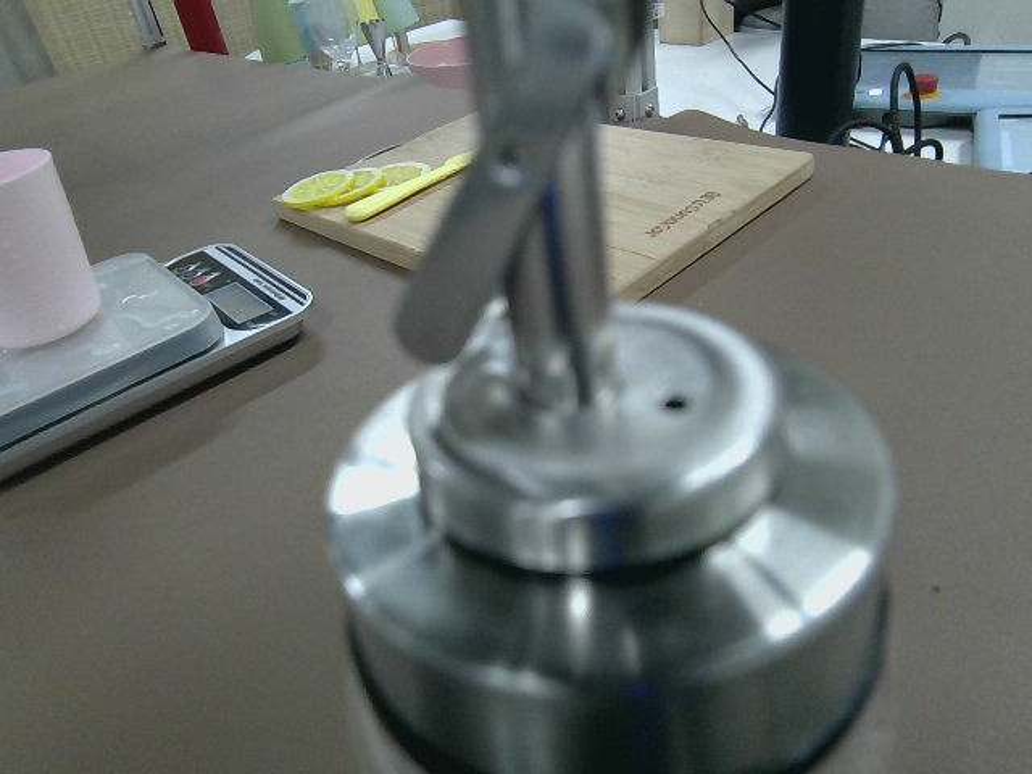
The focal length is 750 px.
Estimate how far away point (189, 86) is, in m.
1.082
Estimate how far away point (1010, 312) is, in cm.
35.2
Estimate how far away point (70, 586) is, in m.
0.295
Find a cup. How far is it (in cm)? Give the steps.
Position in the image: (49, 286)
Edges: (49, 152), (49, 341)
Apparent size = 341 - 152 = 189 px
Real size ≈ 9.3 cm
Distance from the camera = focal length × real size / apparent size = 750 × 9.3 / 189 = 36.9 cm
